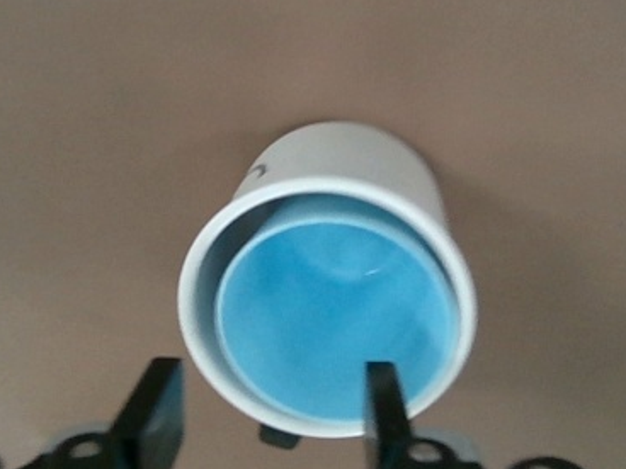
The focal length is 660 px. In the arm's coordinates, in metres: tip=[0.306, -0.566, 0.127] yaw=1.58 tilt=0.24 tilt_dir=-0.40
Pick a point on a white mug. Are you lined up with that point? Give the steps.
White mug: pixel (342, 196)
Where the gripper would land: (311, 246)
Error right in the picture ≈ 0.015 m
Error up in the picture ≈ 0.041 m
Picture right, in the arm's axes = (cos(yaw), sin(yaw)) = (cos(1.58), sin(1.58)) = (-0.009, 1.000)
Picture up, in the arm's axes = (-sin(yaw), cos(yaw)) = (-1.000, -0.009)
Move = error right · picture right + error up · picture up = 0.015 · (-0.009, 1.000) + 0.041 · (-1.000, -0.009) = (-0.041, 0.015) m
Goal = tip + move = (0.306, -0.566) + (-0.041, 0.015) = (0.265, -0.551) m
Length of the move = √((-0.041)² + 0.015²) = 0.044 m
Lined up (within 0.02 m)? 0.044 ≥ 0.02, so no
